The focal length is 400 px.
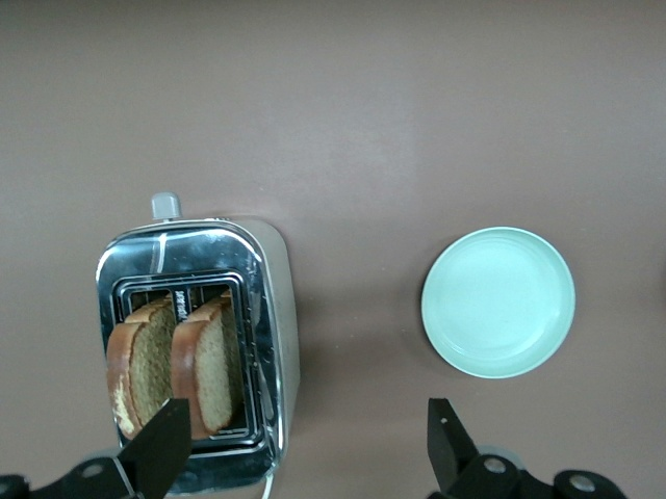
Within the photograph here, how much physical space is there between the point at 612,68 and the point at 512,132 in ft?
0.49

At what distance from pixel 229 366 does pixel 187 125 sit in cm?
31.4

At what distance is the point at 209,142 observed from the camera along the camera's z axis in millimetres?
513

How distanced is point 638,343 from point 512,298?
19.1 centimetres

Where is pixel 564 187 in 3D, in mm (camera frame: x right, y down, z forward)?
(299, -87, 526)

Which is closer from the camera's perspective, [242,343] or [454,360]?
[242,343]

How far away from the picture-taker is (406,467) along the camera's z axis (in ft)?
1.83

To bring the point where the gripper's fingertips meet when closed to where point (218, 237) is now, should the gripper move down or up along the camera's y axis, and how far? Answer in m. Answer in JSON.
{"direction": "up", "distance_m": 0.076}

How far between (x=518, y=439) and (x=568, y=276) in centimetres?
23.8

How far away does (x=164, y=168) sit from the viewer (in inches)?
20.27

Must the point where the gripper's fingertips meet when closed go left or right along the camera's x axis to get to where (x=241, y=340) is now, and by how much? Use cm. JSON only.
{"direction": "left", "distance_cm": 7.3}

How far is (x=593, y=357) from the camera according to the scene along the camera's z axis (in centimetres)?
54.8

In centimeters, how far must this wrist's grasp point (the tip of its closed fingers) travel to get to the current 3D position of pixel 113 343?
21.7

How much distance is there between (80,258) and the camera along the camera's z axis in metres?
0.52

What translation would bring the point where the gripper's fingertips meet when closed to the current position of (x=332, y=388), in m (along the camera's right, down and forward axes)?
(0.005, 0.120, 0.382)

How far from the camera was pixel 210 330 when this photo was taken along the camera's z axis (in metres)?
0.34

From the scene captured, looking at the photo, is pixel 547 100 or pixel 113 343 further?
pixel 547 100

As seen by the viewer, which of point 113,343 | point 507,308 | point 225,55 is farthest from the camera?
point 507,308

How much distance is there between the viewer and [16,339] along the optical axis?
1.745 ft

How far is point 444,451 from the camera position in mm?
124

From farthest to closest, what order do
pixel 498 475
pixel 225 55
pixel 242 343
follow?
pixel 225 55
pixel 242 343
pixel 498 475

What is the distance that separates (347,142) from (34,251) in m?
0.43

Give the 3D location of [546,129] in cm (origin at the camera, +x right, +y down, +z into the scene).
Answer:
(27.2, -16.1, 51.8)

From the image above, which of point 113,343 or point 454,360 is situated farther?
point 454,360

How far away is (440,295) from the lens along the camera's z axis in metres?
0.53

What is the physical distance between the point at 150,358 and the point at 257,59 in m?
0.38

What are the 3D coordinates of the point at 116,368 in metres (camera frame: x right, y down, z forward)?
(-0.167, 0.087, 0.304)
